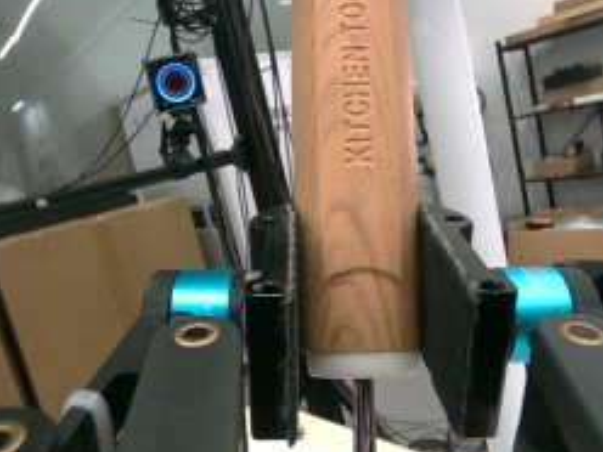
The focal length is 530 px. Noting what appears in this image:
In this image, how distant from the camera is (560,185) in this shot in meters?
2.948

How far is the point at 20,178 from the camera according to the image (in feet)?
6.880

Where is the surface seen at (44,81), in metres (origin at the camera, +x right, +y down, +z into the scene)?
(-1.060, -0.599, 2.181)

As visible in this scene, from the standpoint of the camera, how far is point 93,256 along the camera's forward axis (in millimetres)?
1923

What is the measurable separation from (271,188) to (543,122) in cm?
225.3

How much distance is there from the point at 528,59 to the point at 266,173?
225.0 cm

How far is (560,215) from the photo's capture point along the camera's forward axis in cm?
268.8

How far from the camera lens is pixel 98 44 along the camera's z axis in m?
2.324

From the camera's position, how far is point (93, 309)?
1.905 m

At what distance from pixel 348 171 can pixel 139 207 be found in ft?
6.765

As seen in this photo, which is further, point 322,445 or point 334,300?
point 322,445

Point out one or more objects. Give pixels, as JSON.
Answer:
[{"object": "wooden handle", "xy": [356, 147]}]

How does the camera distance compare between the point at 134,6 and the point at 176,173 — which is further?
the point at 134,6

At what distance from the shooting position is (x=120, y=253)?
6.495ft

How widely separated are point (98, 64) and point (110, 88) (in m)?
0.114

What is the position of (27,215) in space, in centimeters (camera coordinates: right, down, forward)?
(-59.8, -2.4, 115.3)

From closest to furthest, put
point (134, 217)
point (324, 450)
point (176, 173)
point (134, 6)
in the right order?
point (324, 450) < point (176, 173) < point (134, 217) < point (134, 6)

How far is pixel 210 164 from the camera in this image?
1446mm
